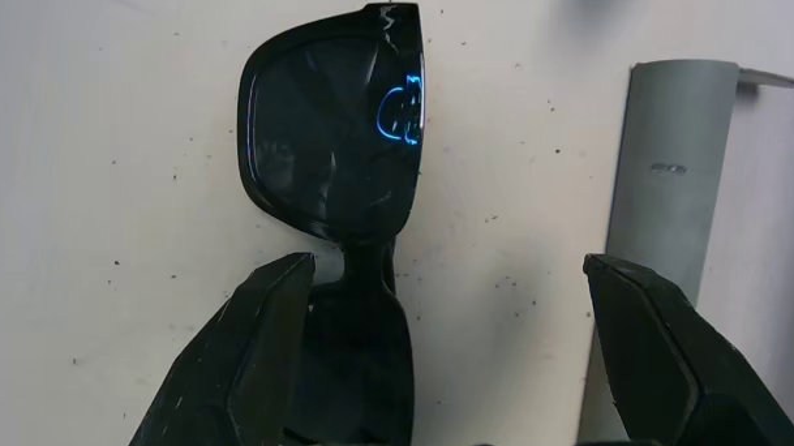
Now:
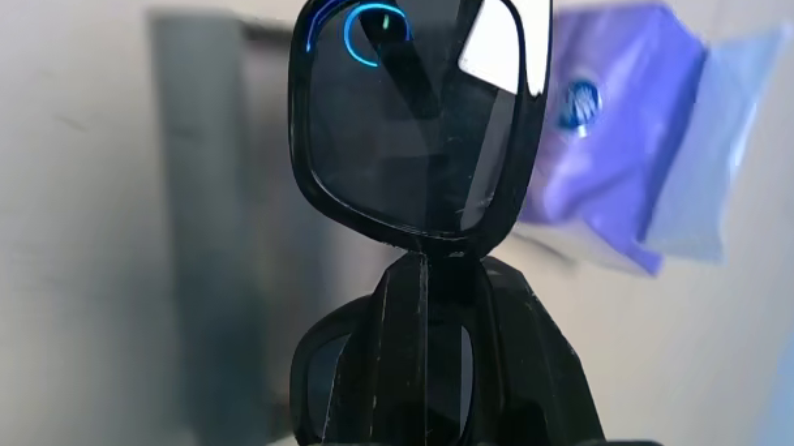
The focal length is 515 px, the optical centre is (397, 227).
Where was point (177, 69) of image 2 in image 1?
[676, 114]
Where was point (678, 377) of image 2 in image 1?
out of view
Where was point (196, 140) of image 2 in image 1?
[678, 176]
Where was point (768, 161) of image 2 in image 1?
out of view
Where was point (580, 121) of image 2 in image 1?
out of view
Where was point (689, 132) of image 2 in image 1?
out of view
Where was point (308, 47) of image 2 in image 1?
moved
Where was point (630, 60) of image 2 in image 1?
out of view
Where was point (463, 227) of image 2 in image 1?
moved
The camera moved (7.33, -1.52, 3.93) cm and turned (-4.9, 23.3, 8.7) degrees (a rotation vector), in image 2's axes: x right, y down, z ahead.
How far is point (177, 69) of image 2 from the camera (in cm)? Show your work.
Match in image 1: (676, 114)
Lens distortion: small
Without the rotation = (676, 114) rotated by (4.9, -23.3, -8.7) degrees = (427, 60)
Parallax in x = 427 − 177 = 250 px
Pixels from centre = 427 − 397 = 30 px
Depth = (focal length × move right − pixels from centre × move ahead) / parallax = (515 × 7.33 − 30 × 3.93) / 250 = (3774.95 − 117.9) / 250 = 3657.05 / 250 = 14.6 cm
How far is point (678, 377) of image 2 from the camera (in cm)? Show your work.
Match in image 1: out of view, so can't triangulate
Estimated depth ≈ 54.2 cm
